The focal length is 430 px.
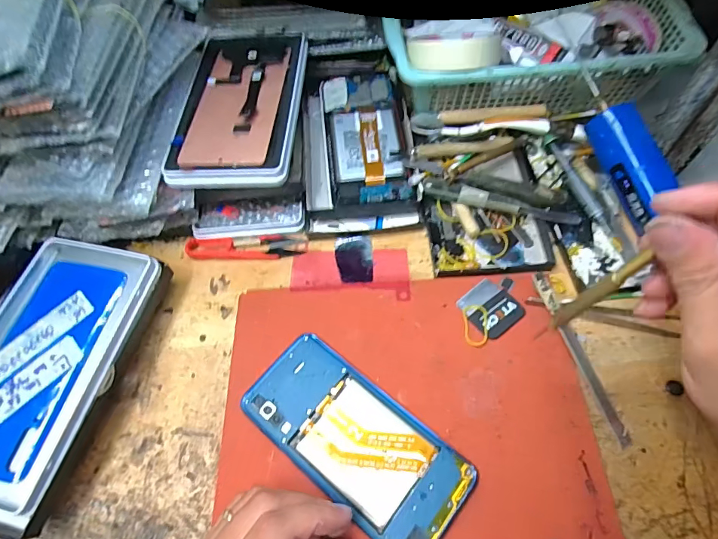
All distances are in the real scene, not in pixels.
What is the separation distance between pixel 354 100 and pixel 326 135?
1.81 inches

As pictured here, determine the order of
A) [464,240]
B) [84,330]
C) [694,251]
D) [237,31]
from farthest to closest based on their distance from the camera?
[237,31]
[464,240]
[84,330]
[694,251]

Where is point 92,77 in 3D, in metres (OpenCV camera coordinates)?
(-0.175, -0.126, 0.281)

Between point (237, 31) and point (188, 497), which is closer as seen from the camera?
point (188, 497)

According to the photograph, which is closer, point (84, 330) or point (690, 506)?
point (690, 506)

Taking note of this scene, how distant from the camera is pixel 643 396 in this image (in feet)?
0.99

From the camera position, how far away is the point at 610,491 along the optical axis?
0.903ft

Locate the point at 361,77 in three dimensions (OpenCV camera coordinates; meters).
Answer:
(0.003, -0.194, 0.432)

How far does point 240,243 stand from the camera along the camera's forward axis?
1.241ft

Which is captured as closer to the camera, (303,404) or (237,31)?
(303,404)

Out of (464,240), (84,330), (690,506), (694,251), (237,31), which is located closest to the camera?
(694,251)

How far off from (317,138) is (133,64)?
0.16 metres

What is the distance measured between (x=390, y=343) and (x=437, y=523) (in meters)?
0.12

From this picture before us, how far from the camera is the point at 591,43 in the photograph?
0.42 m

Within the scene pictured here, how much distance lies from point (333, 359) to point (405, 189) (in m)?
0.16

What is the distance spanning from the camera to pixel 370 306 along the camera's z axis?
34.3 centimetres

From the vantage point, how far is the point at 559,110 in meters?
0.41

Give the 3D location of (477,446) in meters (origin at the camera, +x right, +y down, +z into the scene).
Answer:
(0.080, 0.120, 0.289)

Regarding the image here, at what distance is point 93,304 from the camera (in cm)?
32.7

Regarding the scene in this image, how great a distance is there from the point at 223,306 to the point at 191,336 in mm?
34

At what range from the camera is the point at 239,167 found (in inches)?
13.18

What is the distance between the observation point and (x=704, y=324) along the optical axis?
0.18m

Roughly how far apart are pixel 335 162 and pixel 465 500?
0.925 feet
